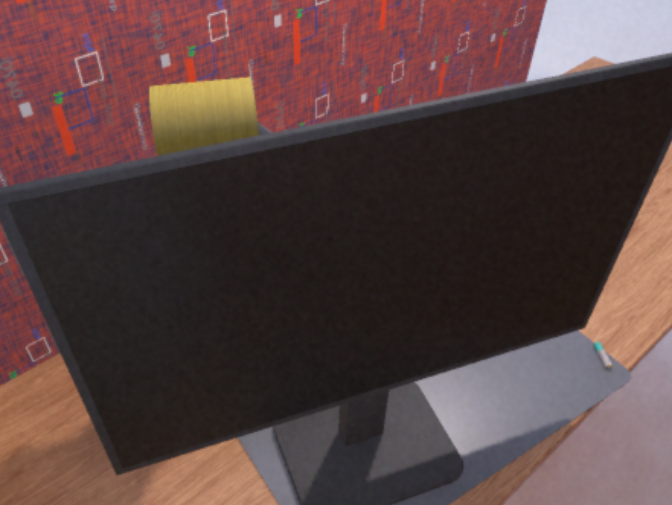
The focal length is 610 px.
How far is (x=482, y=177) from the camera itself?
56.4 cm

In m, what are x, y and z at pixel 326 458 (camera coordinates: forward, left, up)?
(0.798, 0.012, -0.270)

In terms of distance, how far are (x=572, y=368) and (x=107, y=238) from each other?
2.408 ft

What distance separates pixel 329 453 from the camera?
803mm

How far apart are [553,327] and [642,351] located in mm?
266

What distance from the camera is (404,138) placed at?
500 millimetres

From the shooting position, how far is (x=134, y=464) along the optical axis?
0.644m

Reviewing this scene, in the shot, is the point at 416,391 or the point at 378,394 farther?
the point at 416,391

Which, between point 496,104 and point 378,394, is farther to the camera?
point 378,394

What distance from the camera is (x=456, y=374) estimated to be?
0.918m

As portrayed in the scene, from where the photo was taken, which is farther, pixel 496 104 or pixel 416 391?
pixel 416 391

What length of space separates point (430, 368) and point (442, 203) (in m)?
0.256

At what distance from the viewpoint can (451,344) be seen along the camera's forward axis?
28.57 inches

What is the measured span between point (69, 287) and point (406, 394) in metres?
0.542

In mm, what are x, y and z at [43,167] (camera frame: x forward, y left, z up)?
(955, 464, 136)

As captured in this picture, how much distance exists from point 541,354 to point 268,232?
0.601m

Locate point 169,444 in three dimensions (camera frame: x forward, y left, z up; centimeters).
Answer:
(64.5, 17.9, -20.7)

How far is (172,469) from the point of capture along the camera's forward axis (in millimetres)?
791

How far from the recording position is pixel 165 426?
62.2cm

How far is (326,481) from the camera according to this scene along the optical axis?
0.774 metres

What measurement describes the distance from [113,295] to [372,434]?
17.81 inches

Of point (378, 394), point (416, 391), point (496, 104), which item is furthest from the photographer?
point (416, 391)

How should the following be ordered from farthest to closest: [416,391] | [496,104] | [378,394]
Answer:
[416,391] > [378,394] > [496,104]
